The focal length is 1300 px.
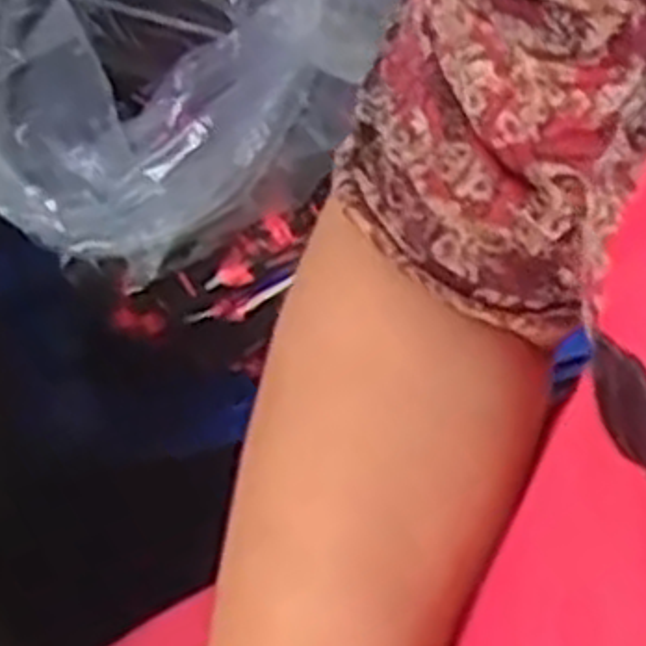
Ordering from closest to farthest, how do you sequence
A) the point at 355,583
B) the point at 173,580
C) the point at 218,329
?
the point at 355,583 < the point at 218,329 < the point at 173,580

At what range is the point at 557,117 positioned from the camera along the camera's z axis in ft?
0.942

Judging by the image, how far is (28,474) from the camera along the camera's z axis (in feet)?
2.531

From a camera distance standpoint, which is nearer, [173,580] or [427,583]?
[427,583]

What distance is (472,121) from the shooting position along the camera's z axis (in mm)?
312

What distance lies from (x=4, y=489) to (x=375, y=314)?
452 mm

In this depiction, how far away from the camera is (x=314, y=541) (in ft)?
1.183

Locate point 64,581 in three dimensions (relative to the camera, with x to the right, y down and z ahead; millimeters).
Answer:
(-157, 157, 801)

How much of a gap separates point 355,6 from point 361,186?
35.3 centimetres

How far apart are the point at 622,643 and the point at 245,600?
0.127 meters

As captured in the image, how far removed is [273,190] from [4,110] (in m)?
0.150

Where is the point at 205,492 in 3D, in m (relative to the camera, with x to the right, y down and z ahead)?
(-0.072, 0.105, 0.811)

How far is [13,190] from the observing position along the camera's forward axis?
691mm

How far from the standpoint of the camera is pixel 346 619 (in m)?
0.346

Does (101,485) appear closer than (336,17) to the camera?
No

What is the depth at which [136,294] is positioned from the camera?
72.8cm

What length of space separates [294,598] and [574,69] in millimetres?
163

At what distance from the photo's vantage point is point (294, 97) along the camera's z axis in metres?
0.668

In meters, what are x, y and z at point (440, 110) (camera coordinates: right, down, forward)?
(0.029, -0.053, 0.325)

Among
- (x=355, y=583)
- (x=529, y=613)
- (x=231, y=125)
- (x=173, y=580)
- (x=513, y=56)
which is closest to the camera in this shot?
(x=513, y=56)

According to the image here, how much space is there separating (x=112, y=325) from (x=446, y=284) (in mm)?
402

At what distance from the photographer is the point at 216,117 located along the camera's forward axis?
0.640 meters

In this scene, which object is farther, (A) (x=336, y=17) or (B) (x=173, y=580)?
(B) (x=173, y=580)
